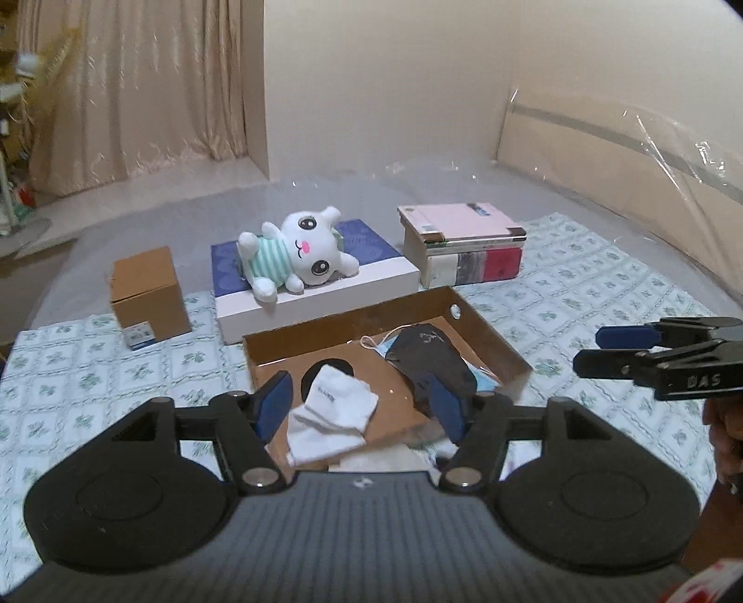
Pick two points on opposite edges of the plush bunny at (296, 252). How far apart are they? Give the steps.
Actual size ~ 15.8 cm
Opposite edges: (243, 271), (336, 239)
Size in the image = sqrt((336 - 243)**2 + (271 - 239)**2) = 98 px
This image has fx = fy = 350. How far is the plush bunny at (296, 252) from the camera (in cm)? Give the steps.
Depth = focal length * actual size / size in the image = 350 * 15.8 / 98 = 56.4 cm
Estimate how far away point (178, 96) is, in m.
1.500
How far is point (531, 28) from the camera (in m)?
1.236
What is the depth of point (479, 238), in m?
0.646
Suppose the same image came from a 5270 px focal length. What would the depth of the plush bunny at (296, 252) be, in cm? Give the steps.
Depth = focal length * actual size / size in the image = 5270 * 15.8 / 98 = 849.7 cm
